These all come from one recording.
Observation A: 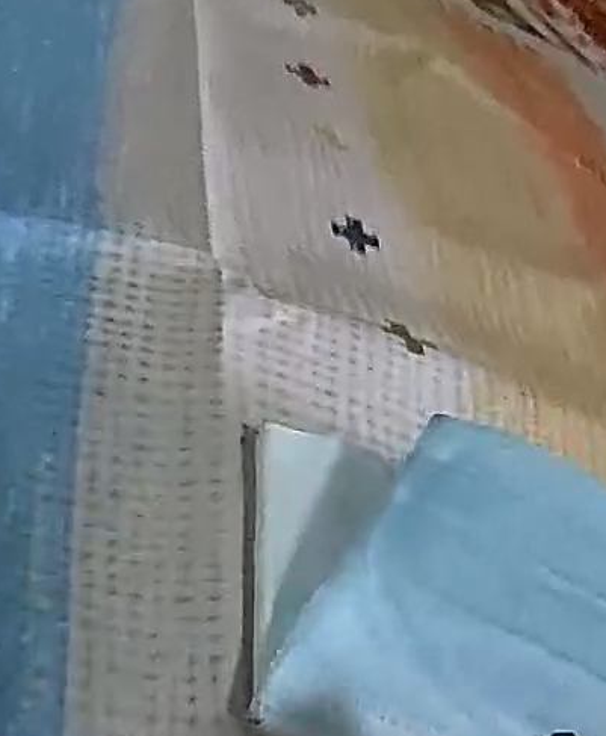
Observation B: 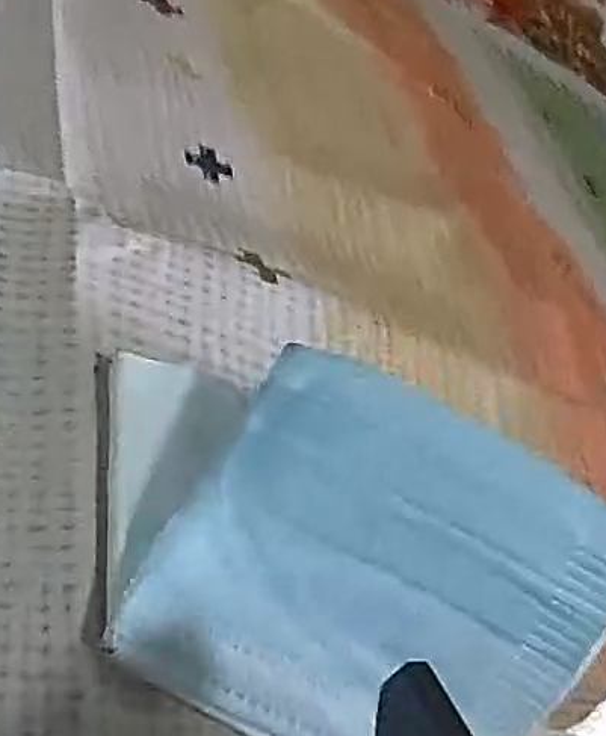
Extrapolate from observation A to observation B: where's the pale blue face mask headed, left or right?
left
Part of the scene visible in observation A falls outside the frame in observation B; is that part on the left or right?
left
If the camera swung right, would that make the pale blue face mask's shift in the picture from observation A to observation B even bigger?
yes
